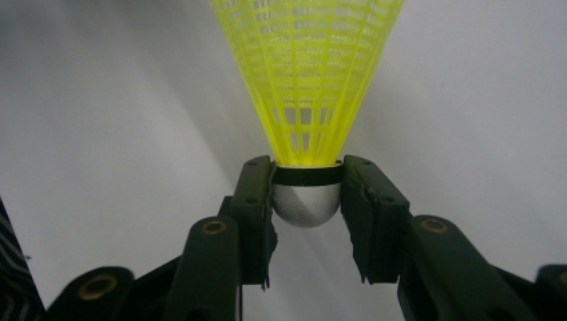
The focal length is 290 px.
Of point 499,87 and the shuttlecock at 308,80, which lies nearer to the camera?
the shuttlecock at 308,80
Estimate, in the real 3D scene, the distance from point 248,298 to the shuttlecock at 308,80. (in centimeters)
11.1 cm
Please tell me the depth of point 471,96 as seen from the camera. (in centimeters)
15.6 cm
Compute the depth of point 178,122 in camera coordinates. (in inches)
6.2 in
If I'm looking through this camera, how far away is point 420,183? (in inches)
5.8 in
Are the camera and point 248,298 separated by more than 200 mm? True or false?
false
